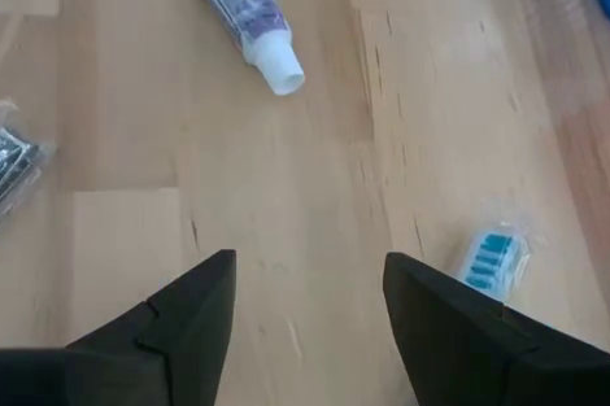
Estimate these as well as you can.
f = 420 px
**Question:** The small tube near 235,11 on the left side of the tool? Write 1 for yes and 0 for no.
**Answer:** 1

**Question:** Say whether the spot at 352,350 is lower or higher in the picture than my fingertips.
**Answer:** lower

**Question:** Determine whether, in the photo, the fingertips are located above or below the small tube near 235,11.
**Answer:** below

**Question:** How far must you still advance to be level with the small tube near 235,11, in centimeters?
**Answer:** 10.1

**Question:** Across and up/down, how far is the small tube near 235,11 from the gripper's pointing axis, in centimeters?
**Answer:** 3.0 to the left, 6.6 up

